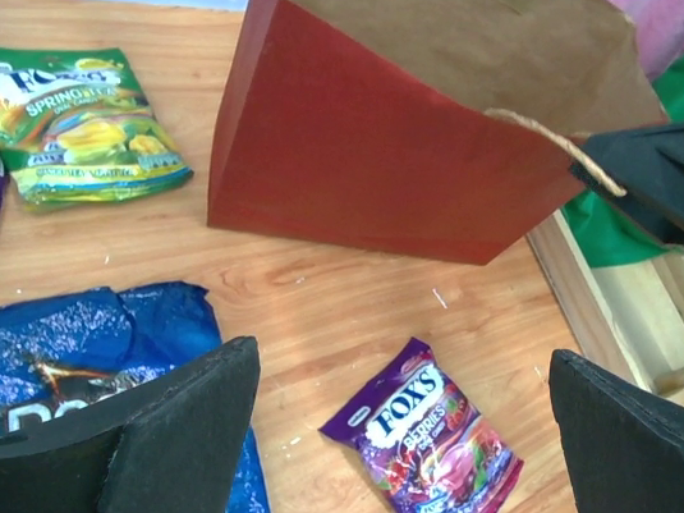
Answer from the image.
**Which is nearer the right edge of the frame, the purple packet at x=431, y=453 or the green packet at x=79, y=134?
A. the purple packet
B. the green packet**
A.

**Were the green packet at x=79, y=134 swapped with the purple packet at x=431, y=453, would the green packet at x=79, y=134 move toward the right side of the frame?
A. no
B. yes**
B.

